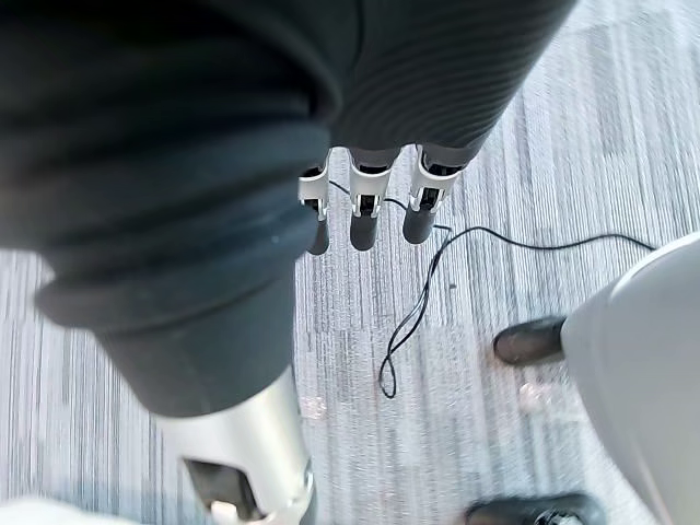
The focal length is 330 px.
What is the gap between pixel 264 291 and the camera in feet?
0.209

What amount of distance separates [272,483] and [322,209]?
0.108m

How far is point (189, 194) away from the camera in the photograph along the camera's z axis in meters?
0.050

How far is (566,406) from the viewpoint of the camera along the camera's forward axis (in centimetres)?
49.0

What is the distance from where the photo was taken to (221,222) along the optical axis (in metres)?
0.054

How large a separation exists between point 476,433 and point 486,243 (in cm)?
30.8

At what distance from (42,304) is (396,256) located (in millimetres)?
561

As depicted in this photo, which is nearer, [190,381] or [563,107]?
[190,381]

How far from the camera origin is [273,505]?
77 mm

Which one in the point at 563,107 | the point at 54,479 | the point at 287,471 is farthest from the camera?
the point at 54,479

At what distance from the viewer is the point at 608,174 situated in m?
0.489

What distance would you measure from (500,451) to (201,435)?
583 millimetres

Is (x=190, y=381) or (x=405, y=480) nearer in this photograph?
(x=190, y=381)

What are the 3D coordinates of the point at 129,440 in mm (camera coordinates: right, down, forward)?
(-497, 386, 766)

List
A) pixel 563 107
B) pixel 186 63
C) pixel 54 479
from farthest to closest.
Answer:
pixel 54 479
pixel 563 107
pixel 186 63

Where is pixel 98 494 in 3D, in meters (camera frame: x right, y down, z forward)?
(-0.601, 0.543, 0.801)

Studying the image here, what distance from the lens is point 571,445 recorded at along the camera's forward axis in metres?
0.489

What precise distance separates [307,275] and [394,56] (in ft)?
1.945

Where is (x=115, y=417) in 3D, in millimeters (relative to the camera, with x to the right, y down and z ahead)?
(-546, 343, 789)

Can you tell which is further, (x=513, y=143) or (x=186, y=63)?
(x=513, y=143)

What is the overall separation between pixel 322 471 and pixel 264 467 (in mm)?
619

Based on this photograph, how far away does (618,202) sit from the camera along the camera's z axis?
484 millimetres

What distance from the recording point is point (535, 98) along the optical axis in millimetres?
528
